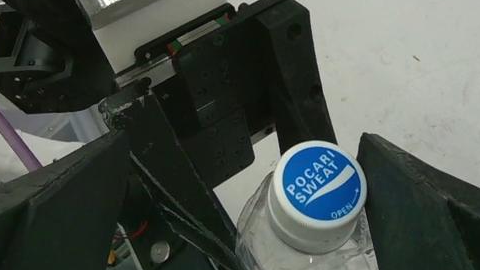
Increasing the gripper's distance from the small white cap at [319, 189] requires a lateral move to the left.
In the image, the sideways direction away from the labelled bottle for the gripper is left.
For the labelled bottle versus the small white cap at [319, 189] in the camera frame, the vertical direction is down.
